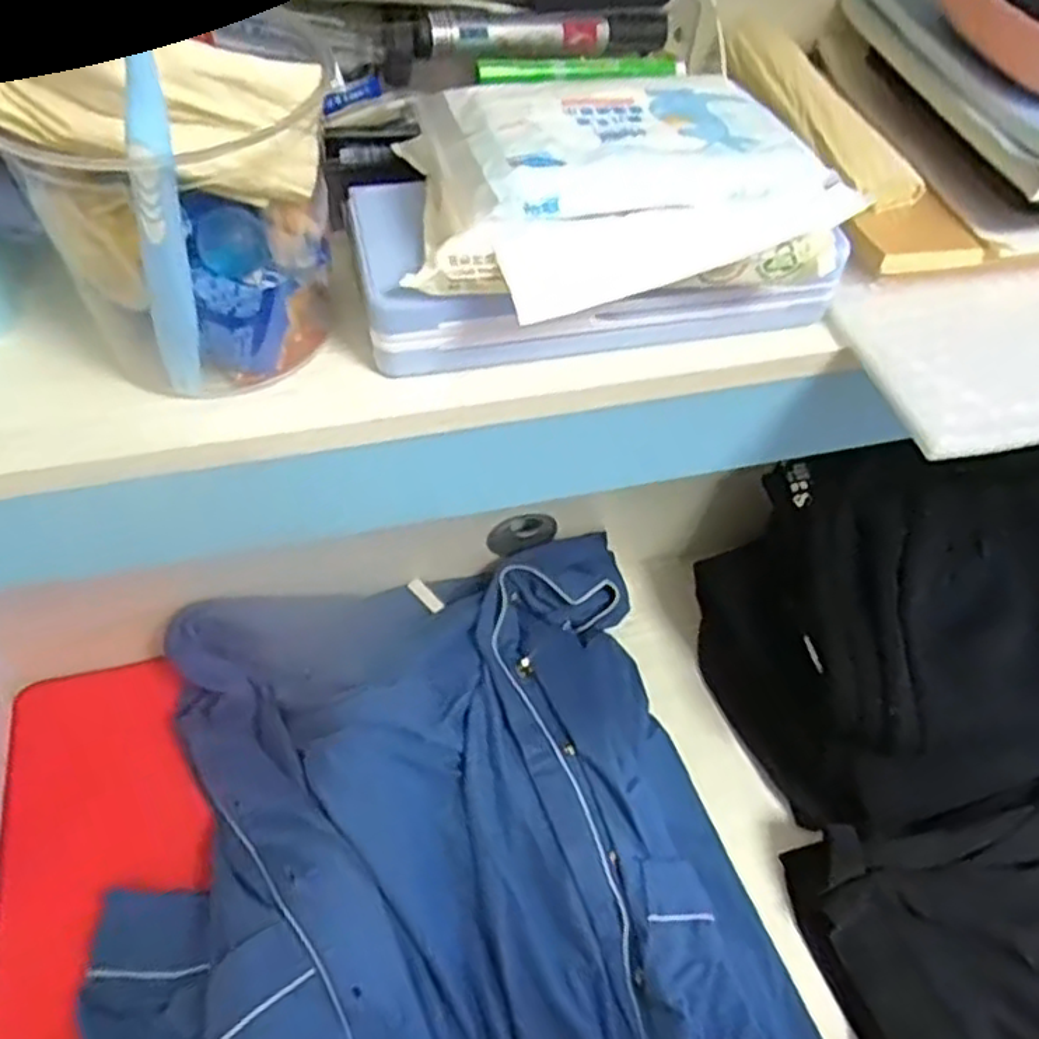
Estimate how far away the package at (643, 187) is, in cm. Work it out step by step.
Opposite edges: (455, 253), (810, 149)
Real size: about 14.4 cm
Size in pixels = sqrt((810 - 455)^2 + (253 - 149)^2) = 370 px
Focal length: about 850 px
Distance from the camera = focal length * real size / size in pixels = 850 * 14.4 / 370 = 33.1 cm
